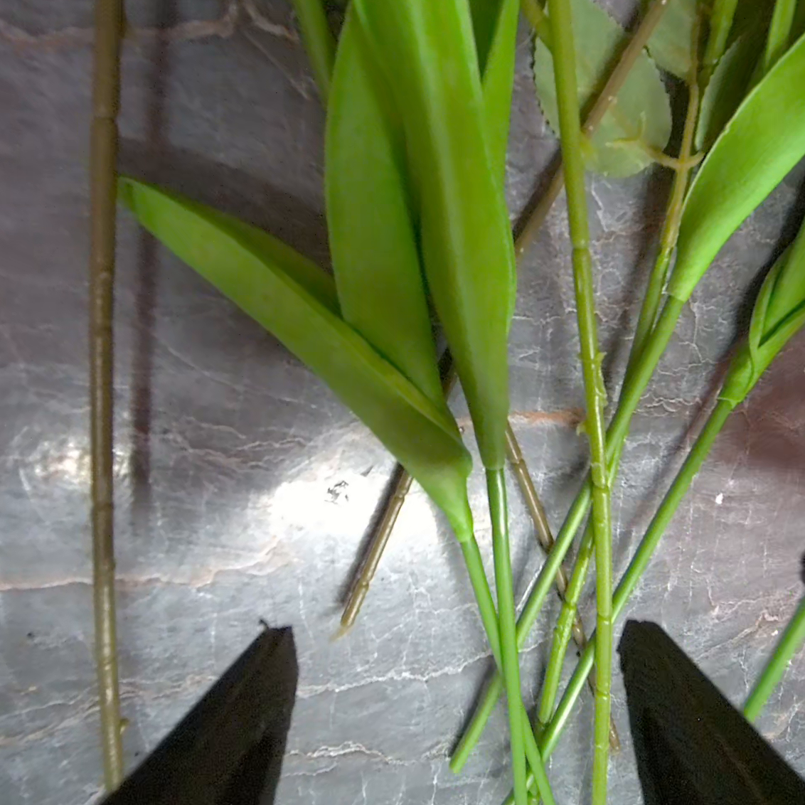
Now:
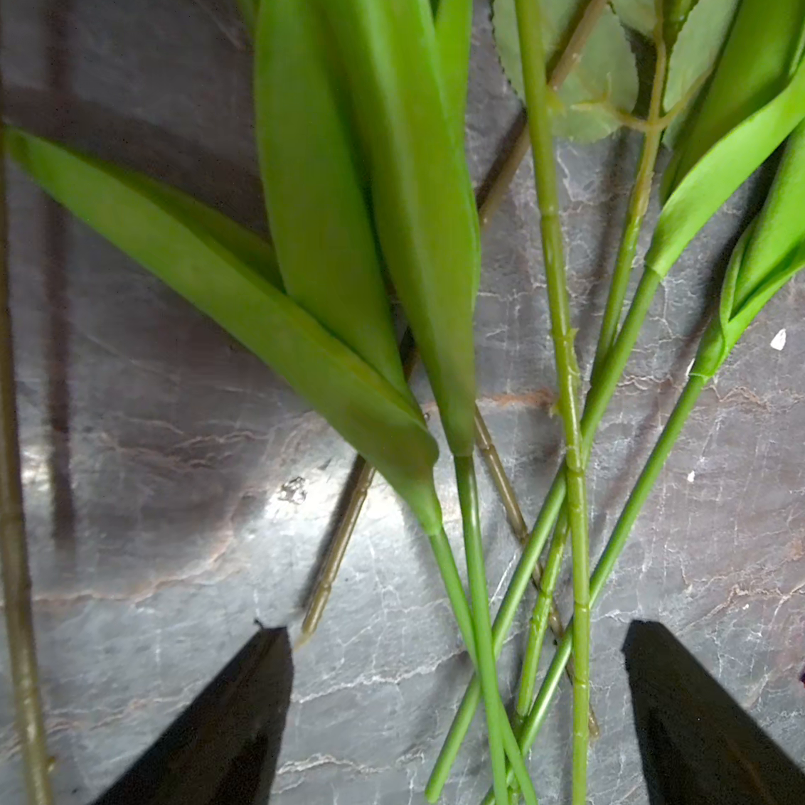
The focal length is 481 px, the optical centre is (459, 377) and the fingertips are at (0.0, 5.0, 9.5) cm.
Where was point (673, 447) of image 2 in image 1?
[701, 468]
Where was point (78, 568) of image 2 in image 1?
[150, 554]
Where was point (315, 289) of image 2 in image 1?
[368, 315]
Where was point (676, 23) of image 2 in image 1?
[709, 66]
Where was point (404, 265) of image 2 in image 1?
[446, 295]
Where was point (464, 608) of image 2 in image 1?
[491, 613]
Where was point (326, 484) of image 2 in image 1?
[368, 489]
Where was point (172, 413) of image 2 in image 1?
[235, 419]
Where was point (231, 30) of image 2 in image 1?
[301, 85]
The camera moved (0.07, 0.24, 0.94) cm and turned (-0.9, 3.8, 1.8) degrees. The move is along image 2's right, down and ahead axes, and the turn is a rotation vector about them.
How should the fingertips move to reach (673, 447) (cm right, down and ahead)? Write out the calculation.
Same point in image 1: (701, 468)
Lens distortion: small
Corrected for the turn = (701, 468) rotated by (0.9, -3.8, -1.8) degrees = (664, 451)
Disparity in x = 664 − 673 = -9 px, too small to triangulate
Depth ≈ 18.4 cm
Right of the camera ≈ 8.2 cm
Down from the camera ≈ 2.5 cm
From the fingertips = (right, down, depth) − fingertips = (8.2, 2.5, 18.4) − (0.0, 5.0, 9.5) = (8.2, -2.5, 8.9) cm
Would the fingertips close on that exact spot? no
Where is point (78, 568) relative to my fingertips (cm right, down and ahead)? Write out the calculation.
Same point in image 1: (150, 554)
Lens distortion: small
Corrected for the turn = (150, 554) rotated by (0.9, -3.8, -1.8) degrees = (111, 564)
Disparity in x = 111 − 78 = 33 px
Pixels from centre = 111 − 459 = -348 px
Depth = (focal length × move right − pixels from centre × move ahead) ÷ disparity = (481 × 0.07 − (-348) × 0.94) ÷ 33 = (33.67 − (-327.12)) ÷ 33 = 360.79 ÷ 33 = 10.9 cm
Right of the camera ≈ -8.7 cm
Down from the camera ≈ 4.1 cm
From the fingertips = (right, down, depth) − fingertips = (-8.7, 4.1, 10.9) − (0.0, 5.0, 9.5) = (-8.7, -0.9, 1.4) cm
Would the fingertips close on that exact spot? no
